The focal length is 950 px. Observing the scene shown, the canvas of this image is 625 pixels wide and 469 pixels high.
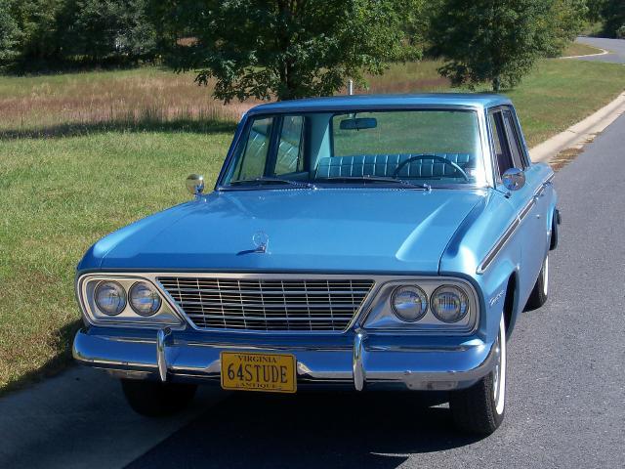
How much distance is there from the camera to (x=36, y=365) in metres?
5.35

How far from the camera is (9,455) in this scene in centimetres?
428

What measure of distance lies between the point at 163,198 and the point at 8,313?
4821 mm

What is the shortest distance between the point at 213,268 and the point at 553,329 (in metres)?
3.04

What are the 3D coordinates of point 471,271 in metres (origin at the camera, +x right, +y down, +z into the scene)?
(0.64, 0.15, 3.83)

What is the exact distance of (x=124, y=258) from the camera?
418 centimetres

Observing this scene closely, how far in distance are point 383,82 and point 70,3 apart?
39370mm

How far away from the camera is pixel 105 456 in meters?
4.30

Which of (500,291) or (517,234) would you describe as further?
(517,234)

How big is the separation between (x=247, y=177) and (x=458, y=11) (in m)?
32.3

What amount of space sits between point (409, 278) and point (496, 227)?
834 mm

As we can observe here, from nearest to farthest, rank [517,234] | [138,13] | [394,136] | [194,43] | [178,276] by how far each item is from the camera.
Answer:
[178,276], [517,234], [394,136], [194,43], [138,13]

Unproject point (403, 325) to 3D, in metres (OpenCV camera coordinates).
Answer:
(0.37, 0.37, 3.88)

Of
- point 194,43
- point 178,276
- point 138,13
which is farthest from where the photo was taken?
point 138,13

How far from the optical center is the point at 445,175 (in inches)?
204

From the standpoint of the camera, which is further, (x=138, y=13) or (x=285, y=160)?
(x=138, y=13)

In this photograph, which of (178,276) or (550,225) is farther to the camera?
(550,225)

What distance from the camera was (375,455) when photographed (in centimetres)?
424

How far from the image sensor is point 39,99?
34.0m

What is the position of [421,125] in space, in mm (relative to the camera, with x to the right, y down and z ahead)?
(635, -635, 5535)

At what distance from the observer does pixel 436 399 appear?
4.94 meters

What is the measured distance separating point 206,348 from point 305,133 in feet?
6.72

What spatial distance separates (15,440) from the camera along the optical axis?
14.5 ft
